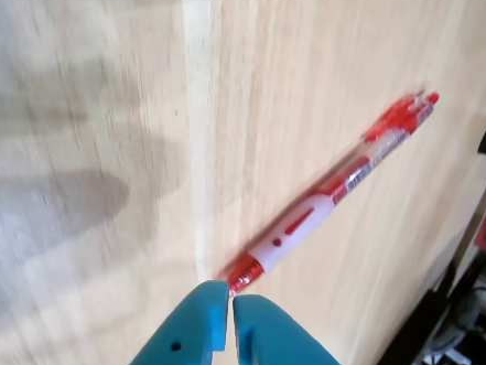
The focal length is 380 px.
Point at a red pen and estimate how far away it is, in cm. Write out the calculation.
Pixel: (334, 185)
Edge pixels: (320, 179), (340, 200)
Span in the image = √((340 − 320)² + (200 − 179)²) = 29 px
True span ≈ 1.9 cm
Depth = focal length × true span ÷ span in the image = 380 × 1.9 ÷ 29 = 24.9 cm
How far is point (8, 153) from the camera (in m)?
0.12
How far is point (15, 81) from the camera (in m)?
0.11
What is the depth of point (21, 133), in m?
0.12
